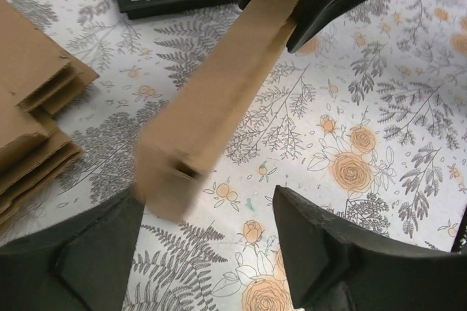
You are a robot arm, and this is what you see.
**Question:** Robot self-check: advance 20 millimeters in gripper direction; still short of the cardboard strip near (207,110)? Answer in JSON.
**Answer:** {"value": false}

